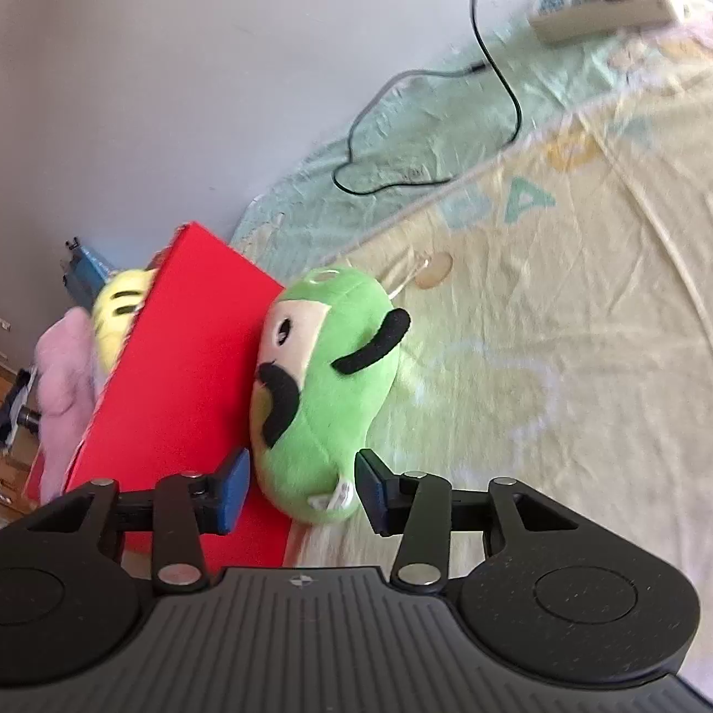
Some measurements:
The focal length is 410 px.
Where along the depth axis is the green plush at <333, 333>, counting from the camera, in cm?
The depth is 18.5 cm.

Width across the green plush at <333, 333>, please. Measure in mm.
It measures about 60 mm.

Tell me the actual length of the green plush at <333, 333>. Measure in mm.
It measures roughly 124 mm.

